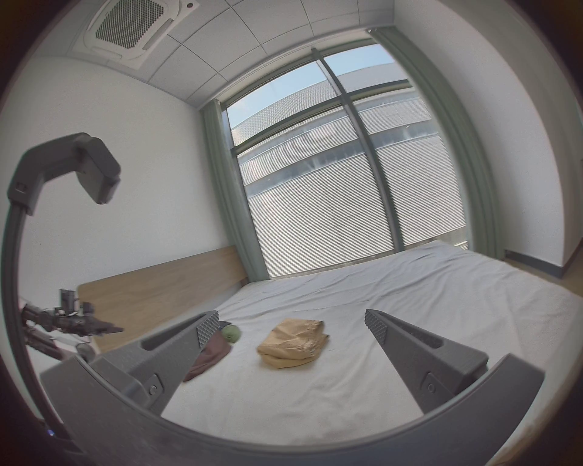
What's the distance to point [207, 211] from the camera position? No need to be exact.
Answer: 1.58 meters
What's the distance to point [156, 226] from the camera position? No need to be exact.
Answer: 1.01 meters
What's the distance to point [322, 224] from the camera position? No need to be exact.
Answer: 1.56 meters
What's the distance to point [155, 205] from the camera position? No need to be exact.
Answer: 1.03 meters
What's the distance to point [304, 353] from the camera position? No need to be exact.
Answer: 0.44 meters
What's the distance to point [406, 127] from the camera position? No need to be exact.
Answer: 1.11 meters
